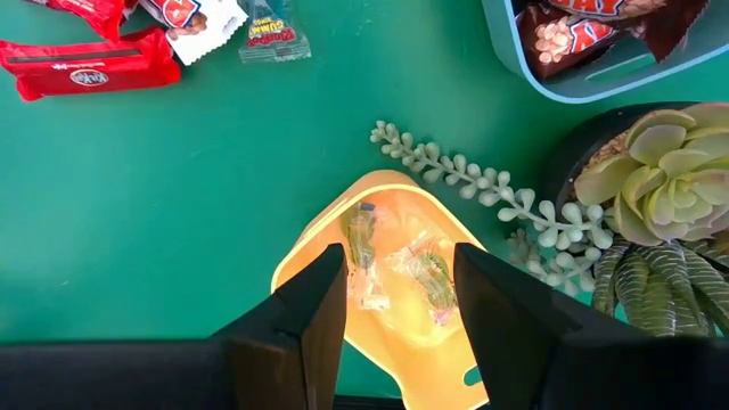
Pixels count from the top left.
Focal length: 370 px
[request] Please determine how far apart the spot at pixel (84, 67) and the yellow basket seen at (393, 244) are. I need it in cm.
[reply] 19
[request] how much deeper in the frame is the yellow basket seen at (393, 244) than the spot at pixel (204, 347)
I need it in cm.
[reply] 20
[request] At what distance from the camera does the spot at pixel (655, 221) appear (cm)?
[reply] 16
[request] Please report the distance between the lens and the spot at pixel (712, 255). I need it in cm.
[reply] 16
[request] More than 10 centimeters between the camera and the spot at pixel (25, 259)?
[reply] Yes.
[request] How far is the spot at pixel (84, 67) from where the picture was taken (cm)?
[reply] 19
